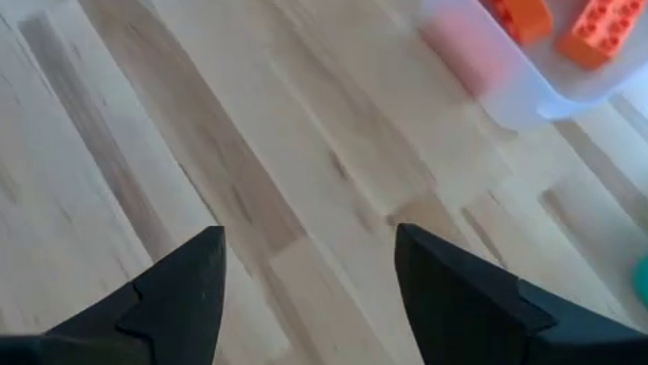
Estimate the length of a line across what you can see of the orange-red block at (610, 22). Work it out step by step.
Real size ≈ 3.3 cm
Opposite edges: (587, 6), (628, 35)
Apparent size = √((628 − 587)² + (35 − 6)²) = 50 px
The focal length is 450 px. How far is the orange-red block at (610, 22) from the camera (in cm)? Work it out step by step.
Distance = focal length × real size ÷ apparent size = 450 × 3.3 ÷ 50 = 29.7 cm
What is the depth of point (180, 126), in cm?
28.9
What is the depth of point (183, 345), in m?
0.074
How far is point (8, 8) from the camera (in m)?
0.309
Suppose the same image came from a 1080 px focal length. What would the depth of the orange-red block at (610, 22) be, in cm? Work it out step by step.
Distance = focal length × real size ÷ apparent size = 1080 × 3.3 ÷ 50 = 71.3 cm
